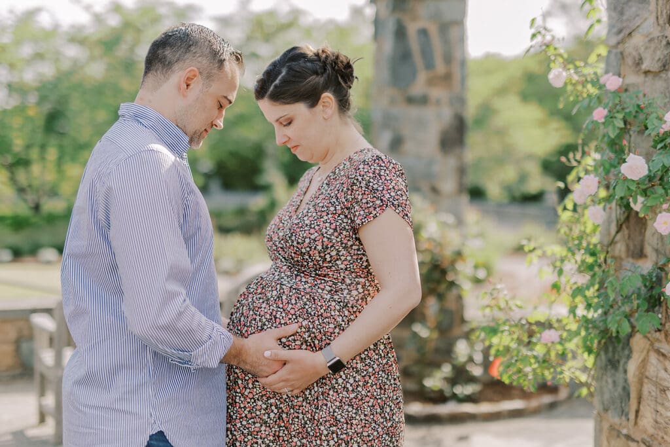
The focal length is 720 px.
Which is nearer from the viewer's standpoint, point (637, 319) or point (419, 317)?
point (637, 319)

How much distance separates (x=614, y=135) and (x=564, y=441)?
124 inches

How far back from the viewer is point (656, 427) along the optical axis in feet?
7.34

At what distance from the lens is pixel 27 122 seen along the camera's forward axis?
12.9 m

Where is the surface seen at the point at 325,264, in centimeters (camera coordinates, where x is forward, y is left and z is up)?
(206, 3, -12)

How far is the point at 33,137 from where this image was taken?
13.0m

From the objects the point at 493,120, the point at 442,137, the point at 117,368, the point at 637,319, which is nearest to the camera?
the point at 117,368

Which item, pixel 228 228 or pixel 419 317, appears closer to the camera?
pixel 419 317

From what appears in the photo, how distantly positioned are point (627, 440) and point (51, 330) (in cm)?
375

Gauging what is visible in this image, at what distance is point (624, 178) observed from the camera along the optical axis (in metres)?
2.27

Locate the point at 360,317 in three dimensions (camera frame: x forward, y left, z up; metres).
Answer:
(1.95, -0.07, -0.26)

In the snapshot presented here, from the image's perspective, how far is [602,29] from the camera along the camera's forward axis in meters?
3.25

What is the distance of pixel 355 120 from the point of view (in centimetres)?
231

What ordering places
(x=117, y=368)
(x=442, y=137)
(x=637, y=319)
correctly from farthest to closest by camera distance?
1. (x=442, y=137)
2. (x=637, y=319)
3. (x=117, y=368)

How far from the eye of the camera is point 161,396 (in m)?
1.81

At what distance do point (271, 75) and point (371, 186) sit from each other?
486 millimetres

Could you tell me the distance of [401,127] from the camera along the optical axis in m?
6.25

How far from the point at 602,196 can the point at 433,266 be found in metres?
2.82

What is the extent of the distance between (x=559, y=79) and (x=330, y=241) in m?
1.25

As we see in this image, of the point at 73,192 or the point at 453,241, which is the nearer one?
the point at 453,241

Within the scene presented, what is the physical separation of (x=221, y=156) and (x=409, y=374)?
61.0 ft

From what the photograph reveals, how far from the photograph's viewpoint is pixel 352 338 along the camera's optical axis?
195 cm

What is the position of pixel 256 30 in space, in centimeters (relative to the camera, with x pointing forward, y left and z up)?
(2192, 241, 589)
